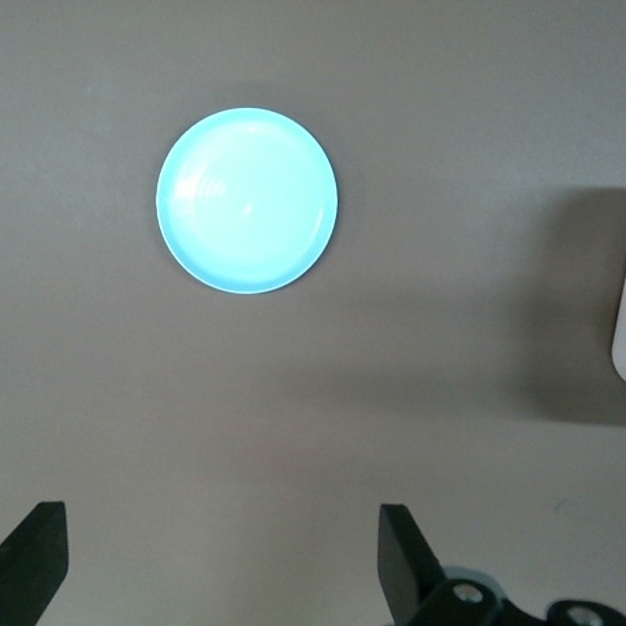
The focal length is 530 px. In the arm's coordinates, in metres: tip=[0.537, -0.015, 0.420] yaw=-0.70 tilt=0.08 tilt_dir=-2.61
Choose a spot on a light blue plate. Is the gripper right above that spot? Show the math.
Light blue plate: pixel (246, 185)
Spot straight below the gripper: (256, 329)
Gap right in the image ≈ -0.006 m
Gap up in the image ≈ 0.153 m
Image right, in the arm's axes = (cos(yaw), sin(yaw)) = (cos(-0.70), sin(-0.70)) = (0.765, -0.644)
Image up, in the arm's axes = (-sin(yaw), cos(yaw)) = (0.644, 0.765)
Move = gap right × image right + gap up × image up = -0.006 × (0.765, -0.644) + 0.153 × (0.644, 0.765) = (0.094, 0.121) m
Target = tip + move = (0.537, -0.015) + (0.094, 0.121) = (0.631, 0.106) m
Length of the move = √(0.094² + 0.121²) = 0.153 m
Lined up (within 0.02 m)? 0.153 ≥ 0.02, so no
